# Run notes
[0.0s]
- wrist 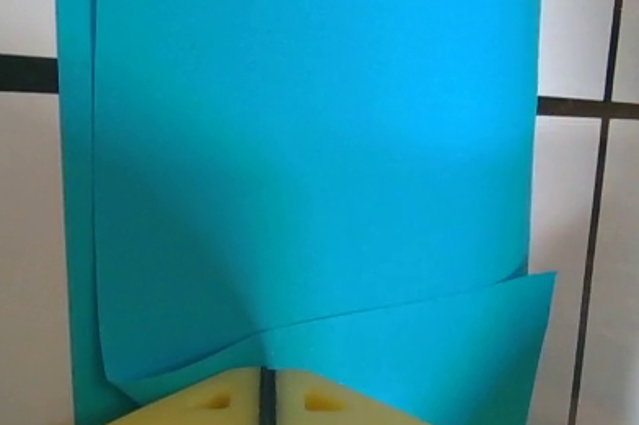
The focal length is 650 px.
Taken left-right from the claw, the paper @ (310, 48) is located 6 millimeters to the right.
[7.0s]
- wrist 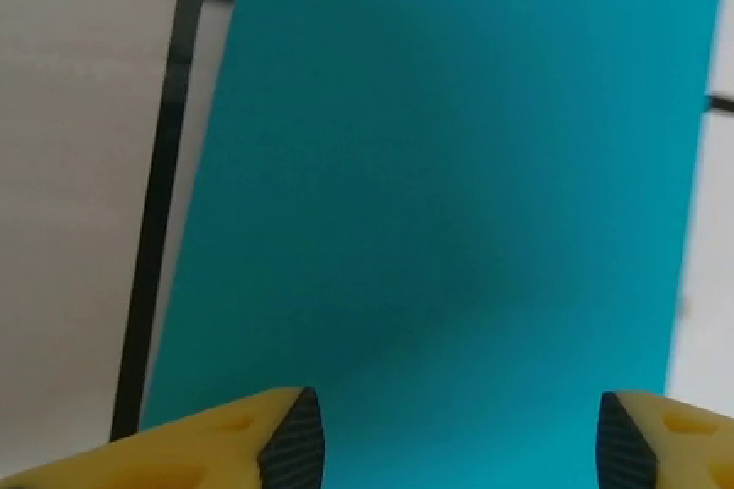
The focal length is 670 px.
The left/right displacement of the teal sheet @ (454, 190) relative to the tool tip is 1 millimeter to the left.
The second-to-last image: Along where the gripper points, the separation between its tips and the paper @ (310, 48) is 22 millimeters.
